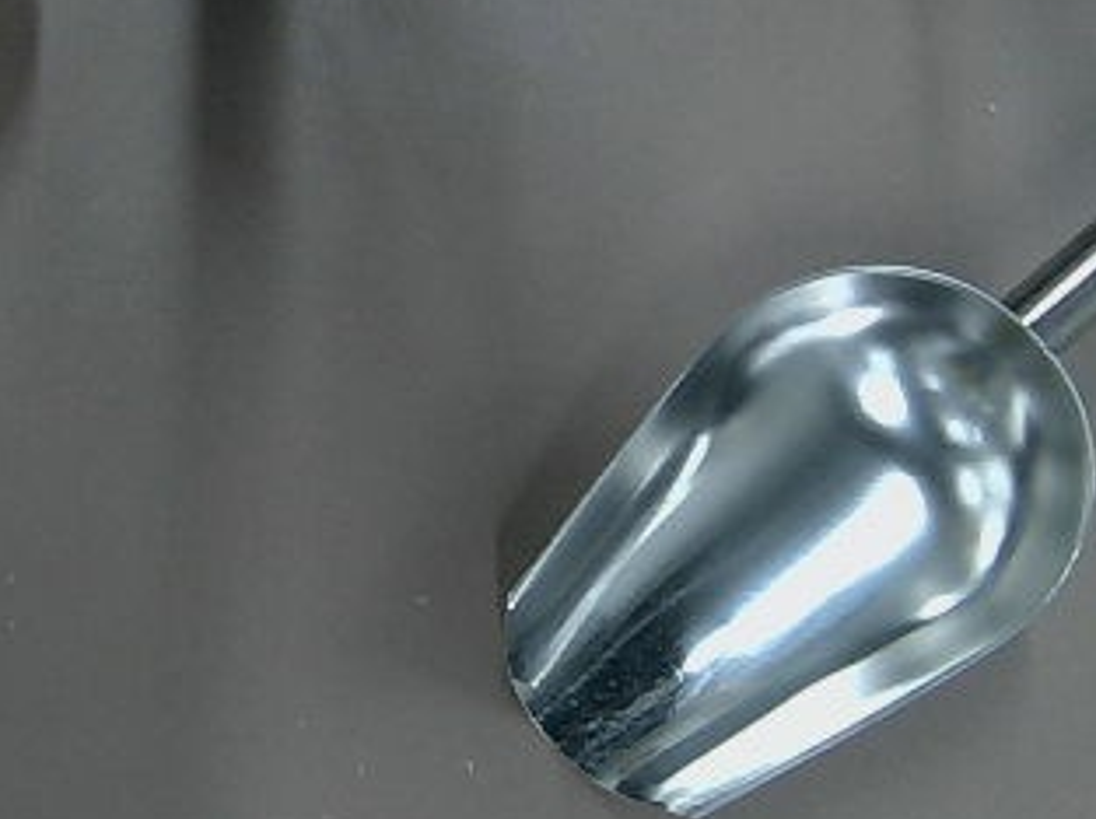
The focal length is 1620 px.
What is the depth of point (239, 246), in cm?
43.5
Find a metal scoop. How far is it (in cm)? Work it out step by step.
Position in the image: (849, 505)
Endpoints: (860, 271), (1051, 593)
Size in pixels = sqrt((1051 - 860)^2 + (593 - 271)^2) = 374 px
True size: about 8.8 cm
Distance = focal length * true size / size in pixels = 1620 * 8.8 / 374 = 38.1 cm
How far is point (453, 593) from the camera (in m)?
0.42
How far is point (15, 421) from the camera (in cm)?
42.6
